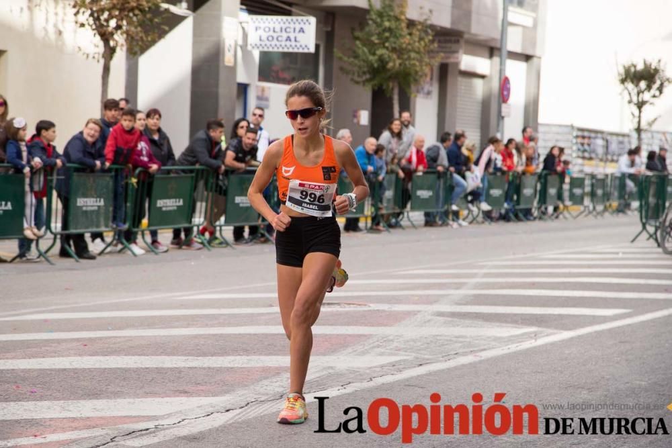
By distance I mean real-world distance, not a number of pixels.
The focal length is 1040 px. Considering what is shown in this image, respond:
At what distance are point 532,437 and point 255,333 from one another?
3406 mm

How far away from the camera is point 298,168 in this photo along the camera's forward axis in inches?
234

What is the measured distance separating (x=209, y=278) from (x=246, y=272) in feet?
2.65

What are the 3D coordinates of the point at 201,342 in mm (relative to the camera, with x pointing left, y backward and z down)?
(1046, -8133, 923)

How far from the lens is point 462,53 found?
36.2 meters

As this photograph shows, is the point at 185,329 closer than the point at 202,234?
Yes

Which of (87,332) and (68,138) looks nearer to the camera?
(87,332)

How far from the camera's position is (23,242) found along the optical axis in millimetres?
13367

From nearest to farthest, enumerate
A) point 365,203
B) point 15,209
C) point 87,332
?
1. point 87,332
2. point 15,209
3. point 365,203

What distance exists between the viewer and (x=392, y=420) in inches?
234

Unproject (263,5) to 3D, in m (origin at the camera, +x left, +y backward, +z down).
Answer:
(1.97, -28.14, -5.91)

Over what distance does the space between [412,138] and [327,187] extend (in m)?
15.4

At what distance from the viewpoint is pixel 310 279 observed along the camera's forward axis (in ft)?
19.0

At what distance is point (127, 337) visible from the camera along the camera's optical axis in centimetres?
826

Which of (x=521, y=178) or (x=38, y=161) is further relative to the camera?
(x=521, y=178)

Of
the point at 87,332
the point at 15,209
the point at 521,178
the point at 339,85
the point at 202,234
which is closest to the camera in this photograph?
the point at 87,332

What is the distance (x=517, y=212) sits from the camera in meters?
25.3

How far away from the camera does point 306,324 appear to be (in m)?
5.78

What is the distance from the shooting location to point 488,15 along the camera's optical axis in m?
37.0

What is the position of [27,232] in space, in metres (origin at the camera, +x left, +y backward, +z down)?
(3.85, -13.00, 0.11)

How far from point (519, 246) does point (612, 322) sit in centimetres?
869

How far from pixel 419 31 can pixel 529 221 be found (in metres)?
7.29

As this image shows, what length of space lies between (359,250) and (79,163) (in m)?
4.76
